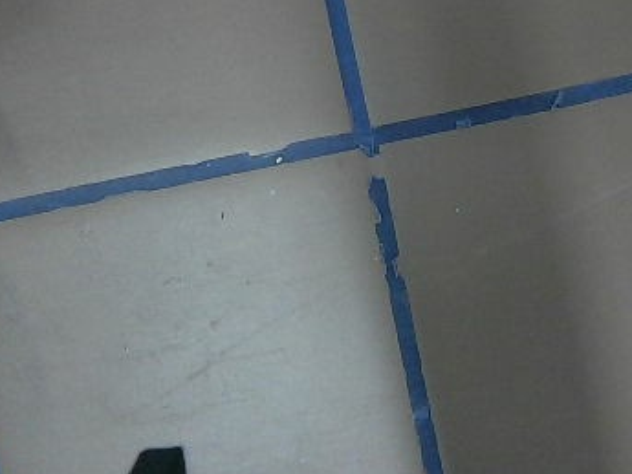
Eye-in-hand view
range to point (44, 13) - 44.5 cm
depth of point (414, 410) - 47.7 cm
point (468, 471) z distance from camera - 48.2 cm
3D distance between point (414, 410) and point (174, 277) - 15.1 cm
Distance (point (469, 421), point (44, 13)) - 31.7 cm
